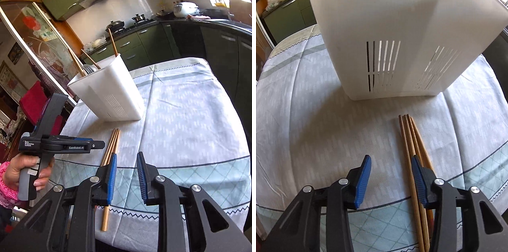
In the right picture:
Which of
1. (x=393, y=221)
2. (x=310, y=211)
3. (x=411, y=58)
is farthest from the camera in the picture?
(x=393, y=221)

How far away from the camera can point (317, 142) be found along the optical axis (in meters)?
0.143

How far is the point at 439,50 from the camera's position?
75 millimetres

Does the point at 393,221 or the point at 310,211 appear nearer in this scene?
the point at 310,211

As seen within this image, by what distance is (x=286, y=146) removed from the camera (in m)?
0.138

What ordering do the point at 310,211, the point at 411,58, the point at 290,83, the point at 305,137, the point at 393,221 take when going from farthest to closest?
1. the point at 290,83
2. the point at 305,137
3. the point at 393,221
4. the point at 411,58
5. the point at 310,211

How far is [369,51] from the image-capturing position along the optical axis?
7.7 centimetres

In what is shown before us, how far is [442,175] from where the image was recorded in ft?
0.455

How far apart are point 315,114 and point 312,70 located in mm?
84

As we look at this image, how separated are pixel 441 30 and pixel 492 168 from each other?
225 mm

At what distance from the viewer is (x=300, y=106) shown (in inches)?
6.08

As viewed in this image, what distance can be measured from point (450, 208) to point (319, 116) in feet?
0.559

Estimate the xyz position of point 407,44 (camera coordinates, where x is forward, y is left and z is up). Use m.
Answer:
(0.072, -0.017, 0.057)

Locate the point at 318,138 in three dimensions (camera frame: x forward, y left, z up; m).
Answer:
(0.144, 0.083, -0.015)

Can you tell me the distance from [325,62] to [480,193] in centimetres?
25.7

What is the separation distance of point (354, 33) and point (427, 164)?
15.0cm

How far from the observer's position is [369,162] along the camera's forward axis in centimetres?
11.5

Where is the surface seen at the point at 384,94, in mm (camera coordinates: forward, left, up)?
(151, -2, 39)

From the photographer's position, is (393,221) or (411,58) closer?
(411,58)

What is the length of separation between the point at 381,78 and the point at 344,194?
0.342ft

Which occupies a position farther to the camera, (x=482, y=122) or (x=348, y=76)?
(x=482, y=122)

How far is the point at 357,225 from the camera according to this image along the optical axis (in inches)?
4.62

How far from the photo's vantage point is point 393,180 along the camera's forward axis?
0.136 m
